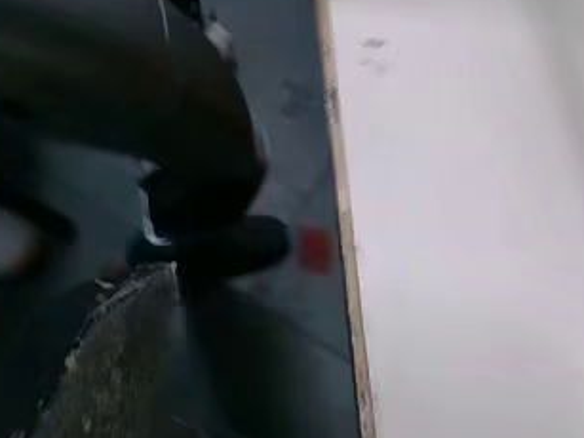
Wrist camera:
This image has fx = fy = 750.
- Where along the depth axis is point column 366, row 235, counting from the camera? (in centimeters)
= 15
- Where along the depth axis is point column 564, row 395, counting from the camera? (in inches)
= 5
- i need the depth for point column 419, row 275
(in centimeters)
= 14
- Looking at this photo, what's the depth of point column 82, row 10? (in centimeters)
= 36
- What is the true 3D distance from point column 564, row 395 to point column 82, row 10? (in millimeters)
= 304
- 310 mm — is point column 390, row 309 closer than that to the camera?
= Yes
